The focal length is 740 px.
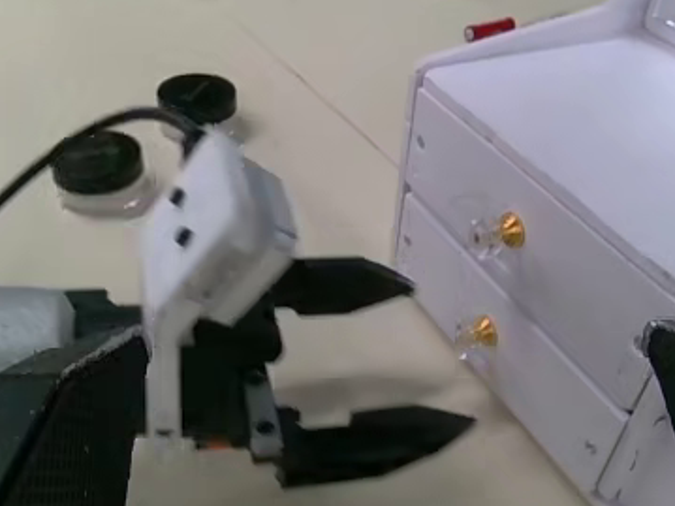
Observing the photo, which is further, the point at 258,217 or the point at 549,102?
the point at 549,102

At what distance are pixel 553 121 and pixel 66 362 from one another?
0.805 feet

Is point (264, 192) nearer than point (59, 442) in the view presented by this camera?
No

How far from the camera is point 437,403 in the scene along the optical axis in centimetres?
32.8

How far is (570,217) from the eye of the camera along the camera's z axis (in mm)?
253

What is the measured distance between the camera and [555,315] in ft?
0.886

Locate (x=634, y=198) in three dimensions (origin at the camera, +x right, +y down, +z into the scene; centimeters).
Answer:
(9.9, -1.8, 24.9)

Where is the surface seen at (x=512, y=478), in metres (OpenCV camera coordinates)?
(0.071, 0.092, 0.300)

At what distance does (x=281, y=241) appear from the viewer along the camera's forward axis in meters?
0.207

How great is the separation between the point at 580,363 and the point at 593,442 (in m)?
0.032

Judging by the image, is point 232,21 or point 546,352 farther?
point 232,21

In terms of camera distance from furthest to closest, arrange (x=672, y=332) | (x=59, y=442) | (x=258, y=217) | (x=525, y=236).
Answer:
(x=525, y=236)
(x=258, y=217)
(x=672, y=332)
(x=59, y=442)

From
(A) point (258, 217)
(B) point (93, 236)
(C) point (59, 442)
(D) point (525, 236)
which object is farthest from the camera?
(B) point (93, 236)

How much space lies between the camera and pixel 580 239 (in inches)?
9.89

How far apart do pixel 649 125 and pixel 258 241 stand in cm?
17.4

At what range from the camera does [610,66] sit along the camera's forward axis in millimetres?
331

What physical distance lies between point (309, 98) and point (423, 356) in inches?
10.29

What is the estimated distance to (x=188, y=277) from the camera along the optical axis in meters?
0.208

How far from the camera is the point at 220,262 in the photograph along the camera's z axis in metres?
0.205

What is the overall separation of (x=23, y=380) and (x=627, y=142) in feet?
0.832

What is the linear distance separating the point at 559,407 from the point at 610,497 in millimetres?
38

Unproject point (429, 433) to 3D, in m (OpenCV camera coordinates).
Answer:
(0.032, 0.062, 0.256)

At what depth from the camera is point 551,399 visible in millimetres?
285
